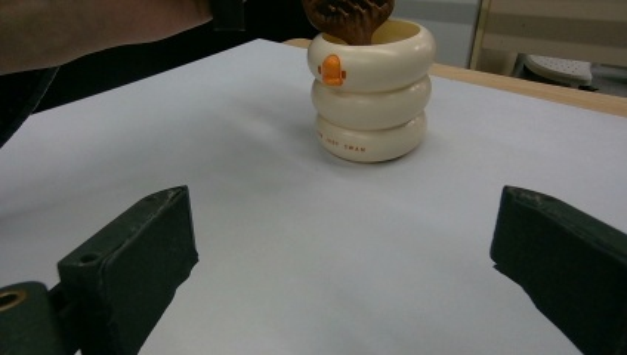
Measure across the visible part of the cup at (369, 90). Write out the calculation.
Physical size ≈ 9.7 cm
Edge pixels: (312, 90), (431, 90)
Apparent size = 431 - 312 = 119 px
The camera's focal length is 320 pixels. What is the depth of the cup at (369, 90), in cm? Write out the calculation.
Depth = focal length * physical size / apparent size = 320 * 9.7 / 119 = 26.1 cm
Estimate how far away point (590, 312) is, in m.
0.065
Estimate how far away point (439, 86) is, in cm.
39.6
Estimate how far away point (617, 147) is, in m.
0.269
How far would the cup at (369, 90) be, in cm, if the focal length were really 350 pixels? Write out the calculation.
Depth = focal length * physical size / apparent size = 350 * 9.7 / 119 = 28.5 cm
